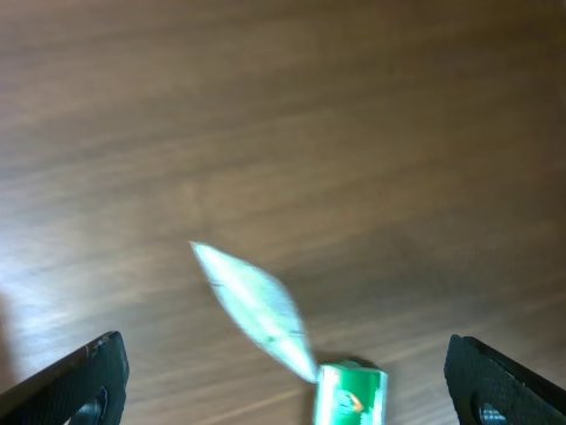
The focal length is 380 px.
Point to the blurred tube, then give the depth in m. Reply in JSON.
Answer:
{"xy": [258, 309], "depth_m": 0.361}

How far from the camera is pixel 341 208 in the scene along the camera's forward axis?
385 mm

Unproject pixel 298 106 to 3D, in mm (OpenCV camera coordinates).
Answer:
(17, -113, 408)

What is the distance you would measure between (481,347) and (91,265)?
36.2cm

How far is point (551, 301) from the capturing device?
14.59 inches

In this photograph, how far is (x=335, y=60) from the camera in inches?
16.57

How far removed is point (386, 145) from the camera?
40.1 cm

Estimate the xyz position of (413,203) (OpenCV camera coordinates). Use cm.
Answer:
(13.4, -0.9, 38.8)

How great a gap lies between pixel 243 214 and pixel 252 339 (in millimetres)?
119

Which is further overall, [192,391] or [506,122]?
[506,122]

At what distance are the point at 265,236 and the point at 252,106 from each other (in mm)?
139

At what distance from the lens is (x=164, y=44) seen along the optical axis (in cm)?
41.8

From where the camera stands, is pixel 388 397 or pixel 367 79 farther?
pixel 367 79

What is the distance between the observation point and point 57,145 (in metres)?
0.390

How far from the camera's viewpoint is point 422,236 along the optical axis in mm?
381

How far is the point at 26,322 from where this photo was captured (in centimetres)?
35.2

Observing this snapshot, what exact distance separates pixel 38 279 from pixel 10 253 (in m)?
0.038
